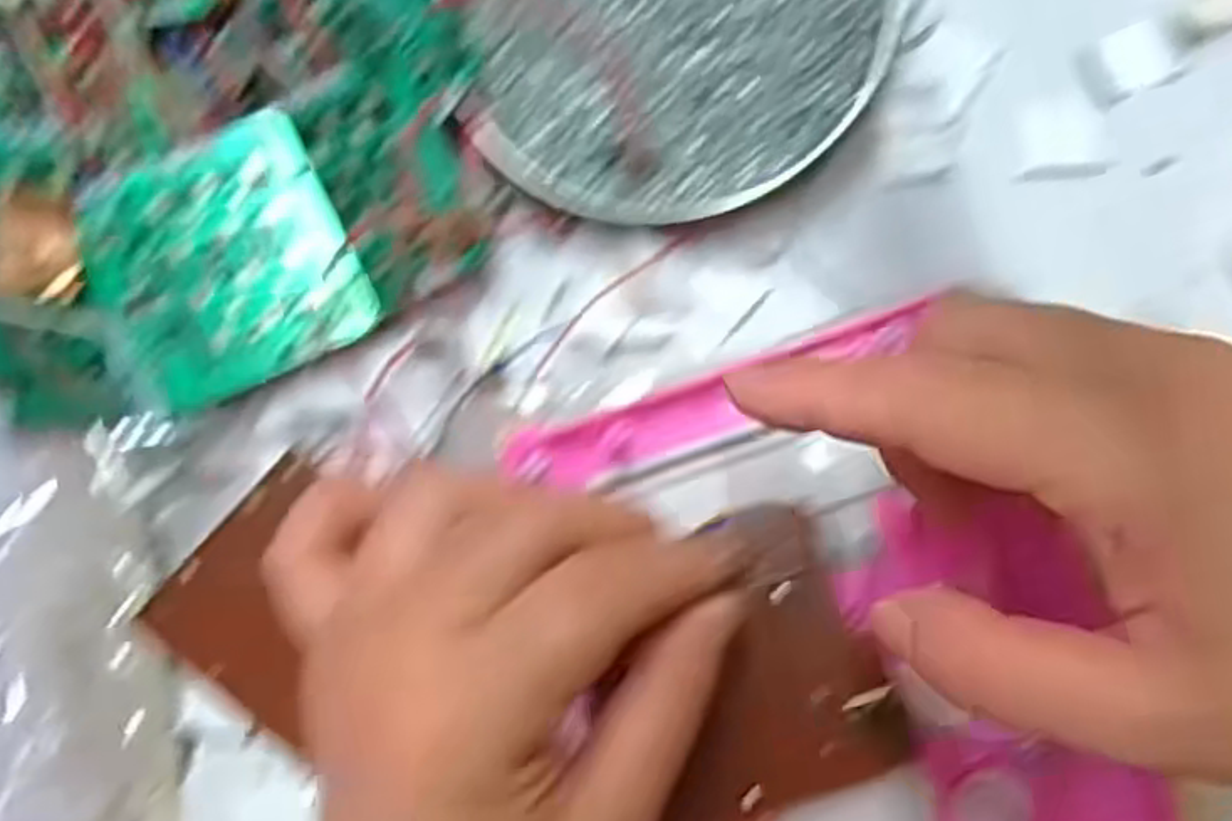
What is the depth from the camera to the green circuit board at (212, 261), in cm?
33.1
